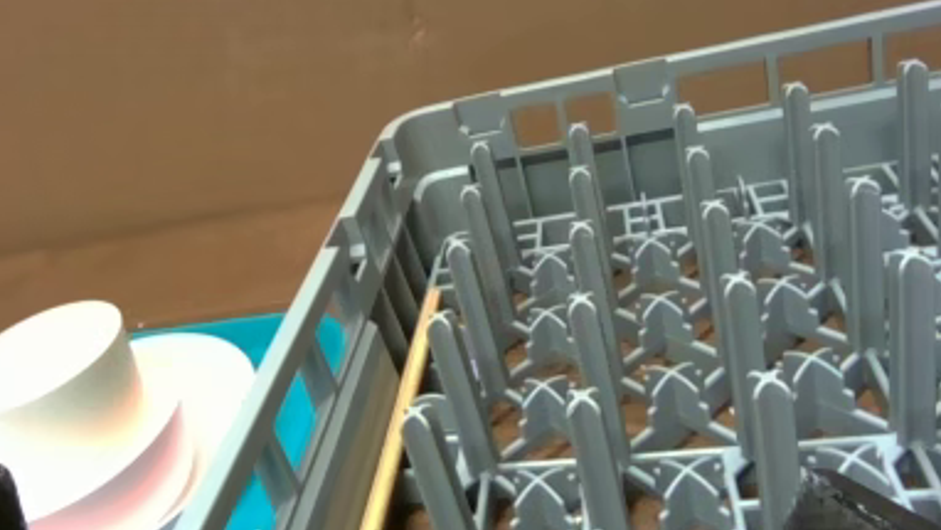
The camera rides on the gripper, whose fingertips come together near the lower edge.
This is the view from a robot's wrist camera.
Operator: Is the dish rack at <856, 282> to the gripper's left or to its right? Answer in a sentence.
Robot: Compared with the jaws, the dish rack at <856, 282> is off to the right.
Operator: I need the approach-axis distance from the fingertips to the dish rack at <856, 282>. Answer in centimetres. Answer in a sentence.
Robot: To be level with the dish rack at <856, 282>, the gripper must still advance 21.1 centimetres.
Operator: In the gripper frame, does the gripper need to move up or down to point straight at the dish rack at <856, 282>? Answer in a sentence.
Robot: To aim directly at the dish rack at <856, 282>, the end effector must shift, in its own frame, down.
